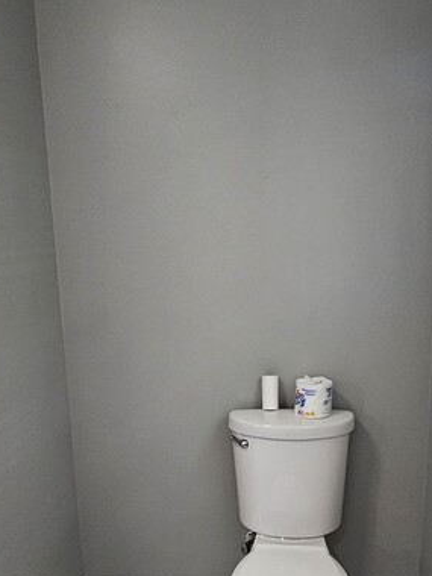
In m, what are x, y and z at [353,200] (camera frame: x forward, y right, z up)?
(1.76, 0.43, 0.26)

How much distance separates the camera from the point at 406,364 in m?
1.78

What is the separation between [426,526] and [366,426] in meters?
0.39

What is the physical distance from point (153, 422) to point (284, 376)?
49 cm

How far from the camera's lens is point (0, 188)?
1602mm

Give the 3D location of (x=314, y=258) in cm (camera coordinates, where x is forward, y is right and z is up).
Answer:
(180, 32, 8)

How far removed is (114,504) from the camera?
6.51ft

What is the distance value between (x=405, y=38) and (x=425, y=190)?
17.0 inches

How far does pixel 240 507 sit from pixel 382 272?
890 millimetres

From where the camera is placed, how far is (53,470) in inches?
71.7

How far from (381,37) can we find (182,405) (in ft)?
4.24

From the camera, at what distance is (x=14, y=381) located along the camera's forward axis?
1.61m

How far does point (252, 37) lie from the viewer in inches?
69.7

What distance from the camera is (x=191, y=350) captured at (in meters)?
1.88

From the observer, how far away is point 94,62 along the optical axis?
1.84 m

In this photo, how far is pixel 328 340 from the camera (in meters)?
1.82

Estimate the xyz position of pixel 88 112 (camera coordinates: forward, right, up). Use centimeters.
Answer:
(186, -40, 54)

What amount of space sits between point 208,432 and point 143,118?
1.05m
